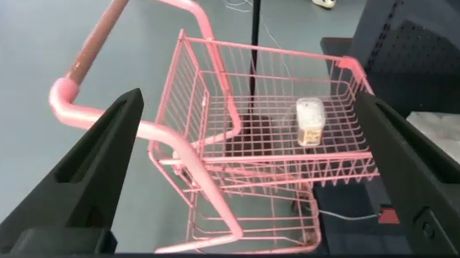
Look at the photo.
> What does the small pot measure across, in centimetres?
6 cm.
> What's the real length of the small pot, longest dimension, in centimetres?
12 cm.
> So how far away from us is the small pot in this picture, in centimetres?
63 cm.
